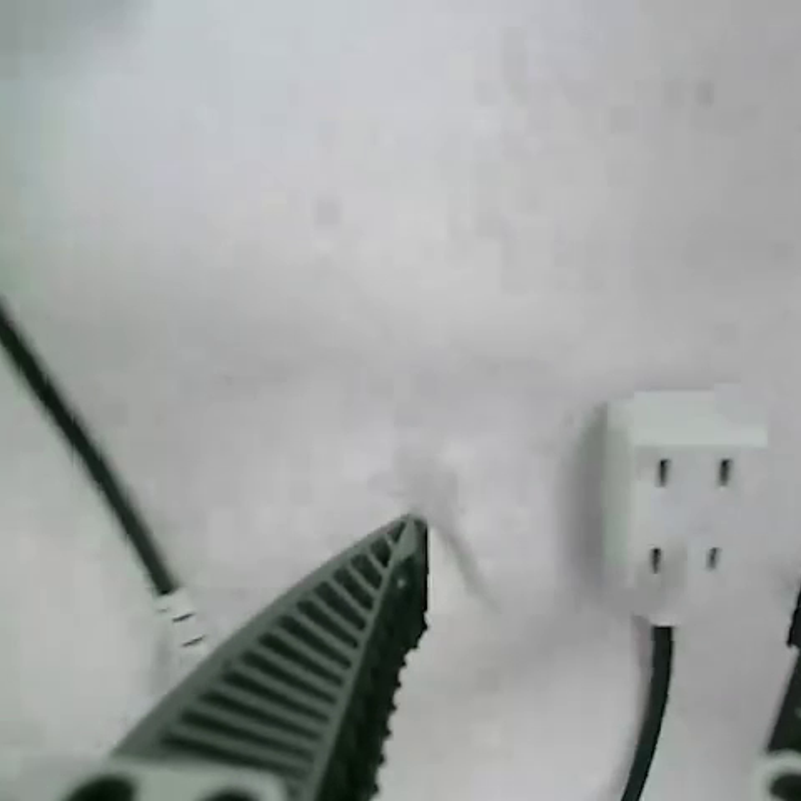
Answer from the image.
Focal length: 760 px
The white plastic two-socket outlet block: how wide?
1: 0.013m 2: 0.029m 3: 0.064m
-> 2
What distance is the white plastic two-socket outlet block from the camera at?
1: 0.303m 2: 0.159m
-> 2
